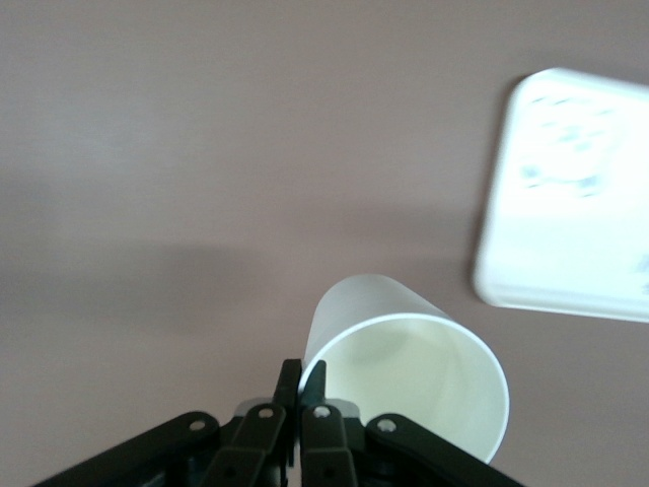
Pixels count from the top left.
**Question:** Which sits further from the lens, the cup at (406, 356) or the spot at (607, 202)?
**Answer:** the spot at (607, 202)

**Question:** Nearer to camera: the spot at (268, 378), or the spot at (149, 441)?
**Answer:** the spot at (149, 441)

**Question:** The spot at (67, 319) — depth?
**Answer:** about 13.5 inches

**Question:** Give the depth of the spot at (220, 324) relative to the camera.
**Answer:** about 14.2 inches

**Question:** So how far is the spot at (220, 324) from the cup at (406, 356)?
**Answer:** about 8.0 inches

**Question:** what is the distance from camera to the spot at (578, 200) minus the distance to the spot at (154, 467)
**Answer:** about 11.3 inches

